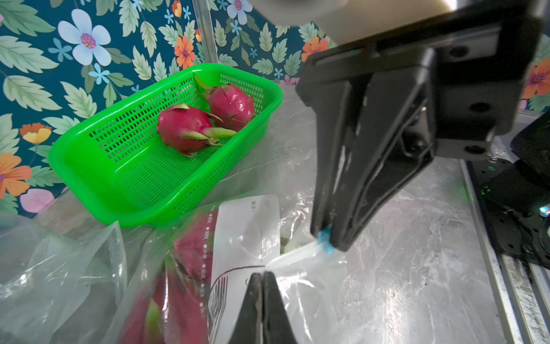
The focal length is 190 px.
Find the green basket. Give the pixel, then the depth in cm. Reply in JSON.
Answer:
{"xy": [88, 166], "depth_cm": 34.2}

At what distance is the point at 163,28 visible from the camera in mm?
513

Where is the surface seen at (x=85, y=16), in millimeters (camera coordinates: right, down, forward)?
(-343, -280, 364)

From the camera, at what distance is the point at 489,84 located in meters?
0.077

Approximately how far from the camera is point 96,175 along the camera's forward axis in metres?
0.352

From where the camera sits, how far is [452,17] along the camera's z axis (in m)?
0.071

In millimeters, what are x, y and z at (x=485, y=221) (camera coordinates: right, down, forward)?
(365, 75, 317)

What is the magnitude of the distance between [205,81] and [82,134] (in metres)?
0.275

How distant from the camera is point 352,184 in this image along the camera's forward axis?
0.094m

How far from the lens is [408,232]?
311 millimetres

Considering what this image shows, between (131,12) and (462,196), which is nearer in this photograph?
(462,196)

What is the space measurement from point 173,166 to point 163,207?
190 mm

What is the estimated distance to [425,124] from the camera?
0.093m

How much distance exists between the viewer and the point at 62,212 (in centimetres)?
35.5

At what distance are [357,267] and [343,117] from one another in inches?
10.36

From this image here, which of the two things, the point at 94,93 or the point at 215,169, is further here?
the point at 94,93

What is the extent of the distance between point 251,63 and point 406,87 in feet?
2.319

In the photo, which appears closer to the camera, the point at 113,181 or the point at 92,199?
the point at 92,199

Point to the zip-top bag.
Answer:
(246, 226)
